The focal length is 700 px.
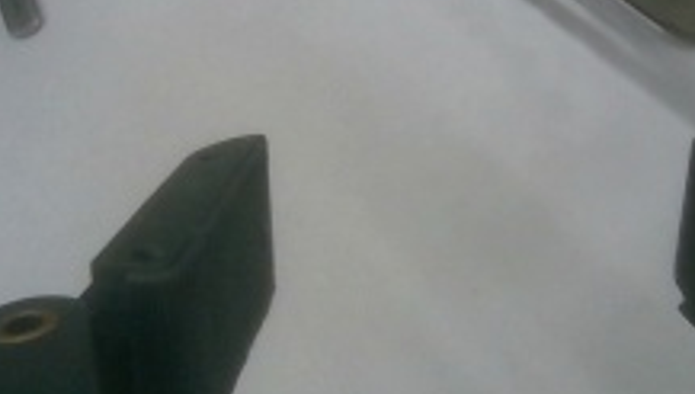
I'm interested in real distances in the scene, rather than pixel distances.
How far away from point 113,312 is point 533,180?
16.0 cm

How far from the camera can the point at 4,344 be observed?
0.07 m

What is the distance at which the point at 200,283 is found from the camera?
0.07 meters

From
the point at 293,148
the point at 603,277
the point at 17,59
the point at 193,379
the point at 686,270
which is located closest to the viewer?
the point at 193,379

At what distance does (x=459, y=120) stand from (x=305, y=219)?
0.191 feet

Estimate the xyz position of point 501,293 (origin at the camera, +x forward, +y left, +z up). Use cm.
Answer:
(19.6, -4.4, -2.7)

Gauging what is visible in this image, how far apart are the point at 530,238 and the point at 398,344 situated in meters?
0.05

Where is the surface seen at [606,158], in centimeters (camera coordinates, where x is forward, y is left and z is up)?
(20.7, -8.0, 1.2)

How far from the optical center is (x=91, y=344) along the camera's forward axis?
6.7cm

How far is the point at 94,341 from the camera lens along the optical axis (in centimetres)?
6.9

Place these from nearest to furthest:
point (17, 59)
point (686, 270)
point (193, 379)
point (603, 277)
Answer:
point (193, 379) < point (686, 270) < point (603, 277) < point (17, 59)

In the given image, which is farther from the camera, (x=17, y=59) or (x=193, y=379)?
(x=17, y=59)

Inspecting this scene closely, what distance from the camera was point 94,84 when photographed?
0.820ft

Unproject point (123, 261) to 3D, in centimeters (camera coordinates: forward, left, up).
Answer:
(7.3, 2.2, -0.6)

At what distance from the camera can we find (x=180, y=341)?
2.83 inches

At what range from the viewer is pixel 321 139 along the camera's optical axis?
22.7 centimetres

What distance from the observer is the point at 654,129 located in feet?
0.69

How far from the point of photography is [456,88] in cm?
22.7

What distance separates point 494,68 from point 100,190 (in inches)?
5.28

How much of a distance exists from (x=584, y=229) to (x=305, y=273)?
3.25 inches

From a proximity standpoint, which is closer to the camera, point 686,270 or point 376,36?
point 686,270

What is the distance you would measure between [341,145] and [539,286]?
7.6 centimetres
